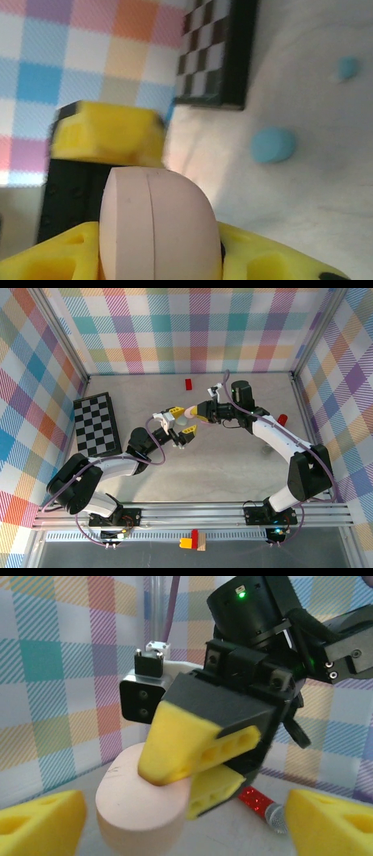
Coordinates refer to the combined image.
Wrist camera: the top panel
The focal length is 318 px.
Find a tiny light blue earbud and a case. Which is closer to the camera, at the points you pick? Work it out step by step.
Tiny light blue earbud: at (346, 68), depth ≈ 31.0 cm
Case: at (158, 237), depth ≈ 6.4 cm
Comparison: 6.4 < 31.0
Answer: case
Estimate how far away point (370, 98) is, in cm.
29.3
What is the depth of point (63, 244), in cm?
7.6
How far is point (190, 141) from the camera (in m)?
0.63
